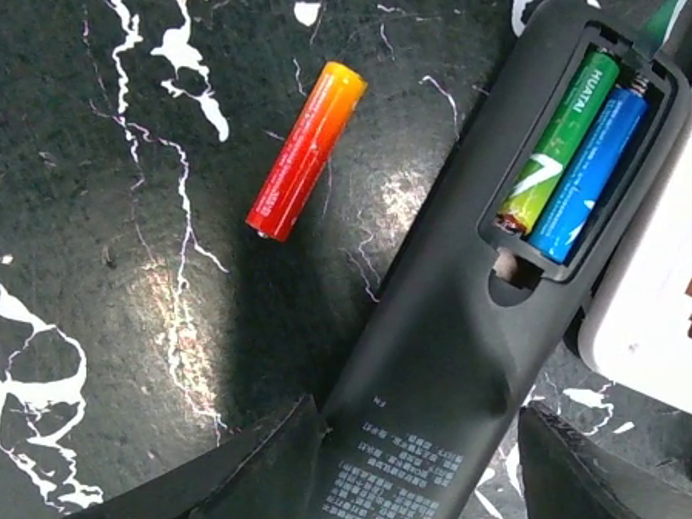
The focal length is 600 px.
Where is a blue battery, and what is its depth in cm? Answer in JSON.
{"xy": [560, 227], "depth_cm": 14.3}
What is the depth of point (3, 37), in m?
0.131
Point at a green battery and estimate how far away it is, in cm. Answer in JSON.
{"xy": [563, 137], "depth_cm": 13.9}
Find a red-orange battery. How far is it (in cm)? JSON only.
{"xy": [330, 107], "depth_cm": 13.8}
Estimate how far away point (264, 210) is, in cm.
14.0
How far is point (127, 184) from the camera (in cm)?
14.2
